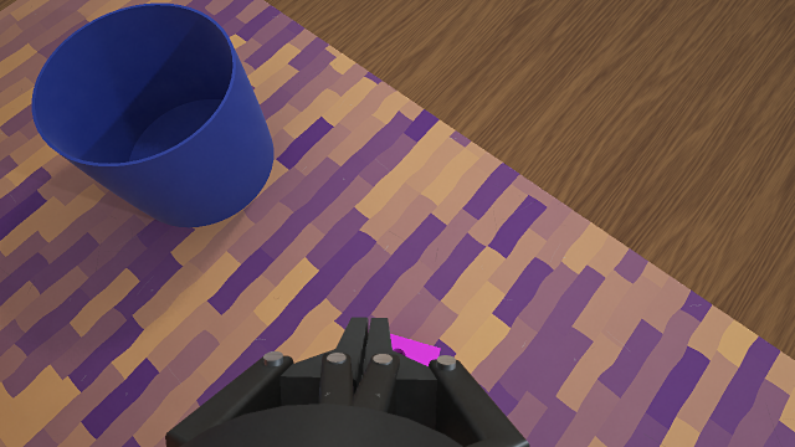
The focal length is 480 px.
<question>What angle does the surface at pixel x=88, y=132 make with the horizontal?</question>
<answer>88°</answer>
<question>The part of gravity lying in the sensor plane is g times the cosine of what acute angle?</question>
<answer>67°</answer>
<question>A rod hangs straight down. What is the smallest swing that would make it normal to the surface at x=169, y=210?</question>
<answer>87°</answer>
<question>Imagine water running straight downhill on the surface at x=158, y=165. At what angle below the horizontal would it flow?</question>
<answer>90°</answer>
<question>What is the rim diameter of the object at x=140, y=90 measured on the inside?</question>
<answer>160 millimetres</answer>
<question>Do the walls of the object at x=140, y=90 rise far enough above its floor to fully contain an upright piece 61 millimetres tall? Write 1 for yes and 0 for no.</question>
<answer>1</answer>
